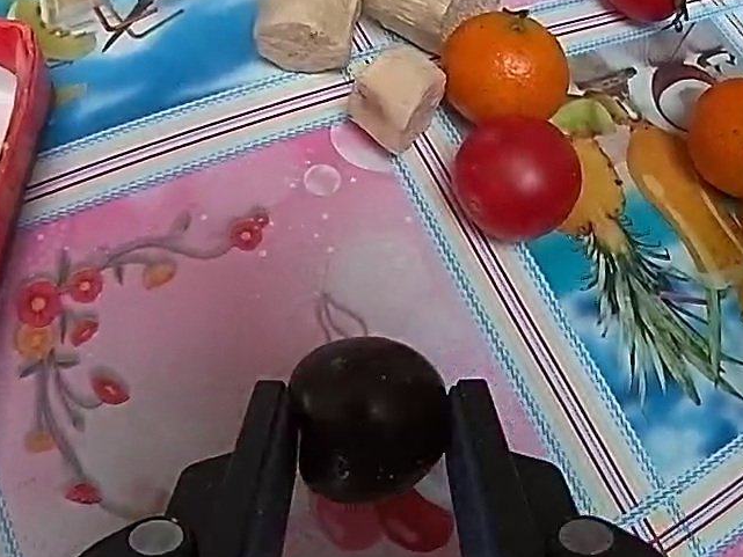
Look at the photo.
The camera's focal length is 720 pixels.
Which way, left or right, should the robot turn its wrist to bring the large orange at 503,65 to the middle of the picture?
right

Measured horizontally, which side edge of the photo is a longer distance from the red tomato at 516,165: right or left?
left

Would a person facing the camera see the red tomato at 516,165 to the right of the dark fruit at 374,420?
no

If the two objects switched spots, which would shift right in the camera's view, the large orange at 503,65 or the dark fruit at 374,420?
the dark fruit

Viewed upside down, would the large orange at 503,65 look lower in the photo than the red tomato at 516,165?
yes

